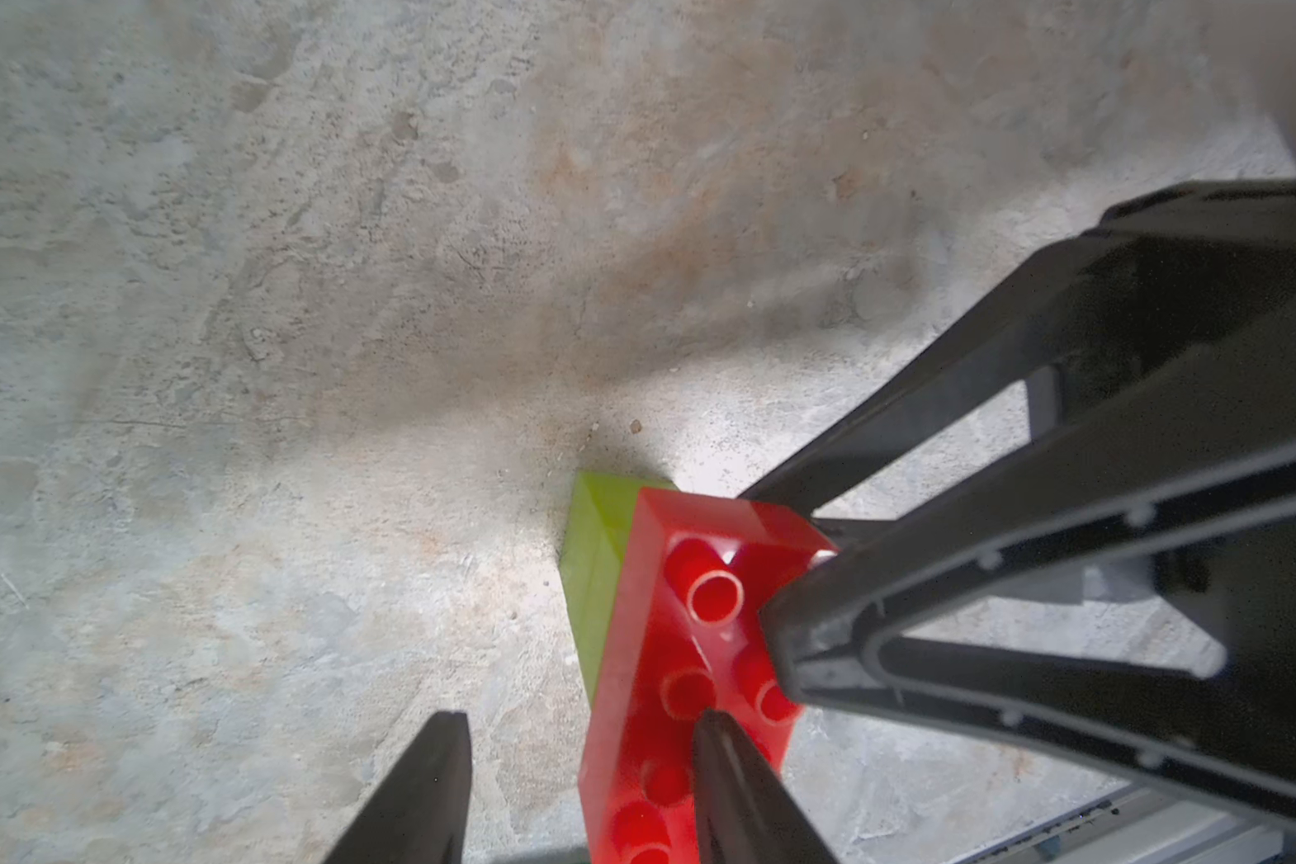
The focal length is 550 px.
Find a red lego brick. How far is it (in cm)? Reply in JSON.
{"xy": [712, 552], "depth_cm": 8.8}
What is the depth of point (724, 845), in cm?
7.6
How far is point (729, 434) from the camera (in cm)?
16.3
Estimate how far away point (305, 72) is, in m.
0.124
